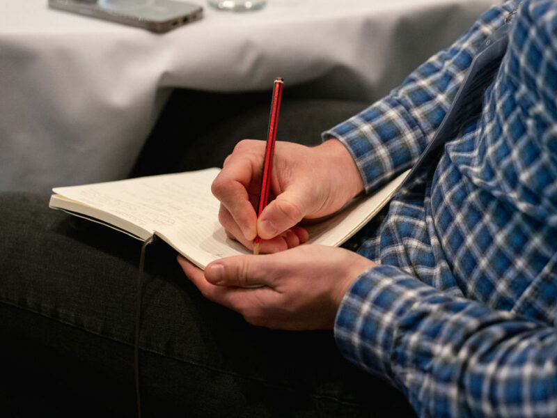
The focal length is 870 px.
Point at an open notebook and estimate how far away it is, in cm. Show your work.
Location: (193, 213)
Opposite edges: (49, 205), (366, 221)
Span in the image = √((366 − 49)² + (221 − 205)²) = 317 px
True span ≈ 28.4 cm
Distance = focal length × true span / span in the image = 870 × 28.4 / 317 = 77.9 cm
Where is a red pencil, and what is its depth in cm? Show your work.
Location: (269, 153)
Opposite edges: (255, 253), (280, 78)
Span in the image = √((280 − 255)² + (253 − 78)²) = 177 px
True span ≈ 14.8 cm
Distance = focal length × true span / span in the image = 870 × 14.8 / 177 = 72.7 cm
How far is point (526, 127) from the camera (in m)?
0.64
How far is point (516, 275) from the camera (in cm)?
64.9
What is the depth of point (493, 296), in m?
0.67
